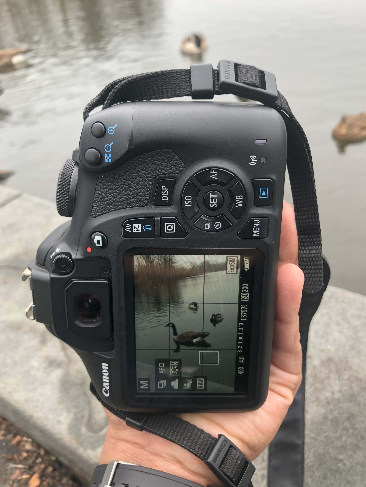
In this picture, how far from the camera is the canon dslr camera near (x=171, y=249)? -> Its depth is about 9.6 inches.
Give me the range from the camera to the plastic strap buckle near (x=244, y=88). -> The plastic strap buckle near (x=244, y=88) sits about 9.6 inches away.
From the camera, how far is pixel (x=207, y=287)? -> Depth: 10.0 inches.
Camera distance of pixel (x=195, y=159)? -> The depth is 9.3 inches.
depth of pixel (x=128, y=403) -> Somewhere near 10.5 inches.
